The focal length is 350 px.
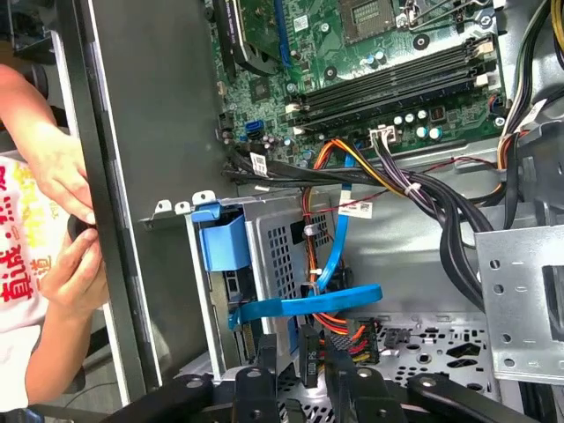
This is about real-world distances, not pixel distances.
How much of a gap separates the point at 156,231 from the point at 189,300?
6.9cm

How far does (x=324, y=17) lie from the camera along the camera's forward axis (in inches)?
11.83

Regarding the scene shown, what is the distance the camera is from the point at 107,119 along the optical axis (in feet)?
0.730

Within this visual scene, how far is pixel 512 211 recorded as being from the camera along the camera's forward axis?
192 millimetres

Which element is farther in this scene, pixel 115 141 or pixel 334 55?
pixel 334 55

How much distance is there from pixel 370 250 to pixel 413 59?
0.537ft

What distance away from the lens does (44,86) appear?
0.662m

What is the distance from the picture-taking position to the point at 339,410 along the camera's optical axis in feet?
0.374

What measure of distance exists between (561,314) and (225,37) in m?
0.337

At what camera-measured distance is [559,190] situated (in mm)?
144

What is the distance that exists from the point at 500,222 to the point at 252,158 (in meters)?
0.170

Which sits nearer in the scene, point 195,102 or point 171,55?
point 171,55

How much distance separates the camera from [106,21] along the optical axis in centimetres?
22.9

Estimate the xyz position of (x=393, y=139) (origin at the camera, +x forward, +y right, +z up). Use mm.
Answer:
(263, 86, 57)

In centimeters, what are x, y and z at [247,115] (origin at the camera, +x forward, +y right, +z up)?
(34.6, -3.2, 9.9)

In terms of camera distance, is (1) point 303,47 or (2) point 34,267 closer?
(1) point 303,47

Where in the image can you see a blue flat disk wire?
[308, 305]

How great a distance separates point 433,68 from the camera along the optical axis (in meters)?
0.258
